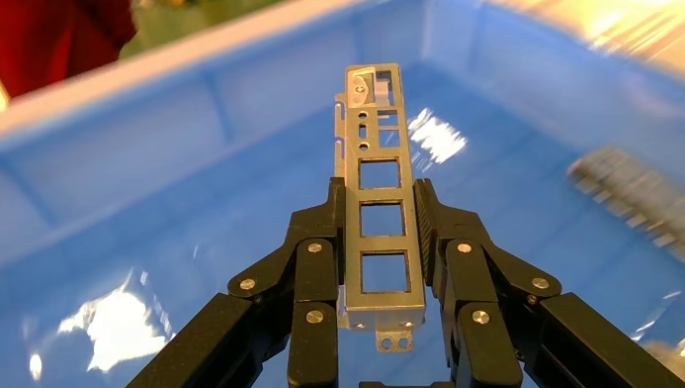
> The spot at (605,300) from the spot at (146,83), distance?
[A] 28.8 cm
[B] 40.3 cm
[A]
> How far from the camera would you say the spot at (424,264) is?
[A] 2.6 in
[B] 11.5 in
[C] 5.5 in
[C]
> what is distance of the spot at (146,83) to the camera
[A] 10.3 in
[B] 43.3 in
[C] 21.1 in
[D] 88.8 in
[A]
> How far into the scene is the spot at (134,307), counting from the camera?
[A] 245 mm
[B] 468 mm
[A]
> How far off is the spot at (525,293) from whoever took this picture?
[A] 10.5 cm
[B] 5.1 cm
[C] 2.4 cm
[A]
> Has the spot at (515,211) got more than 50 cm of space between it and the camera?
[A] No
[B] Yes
[A]
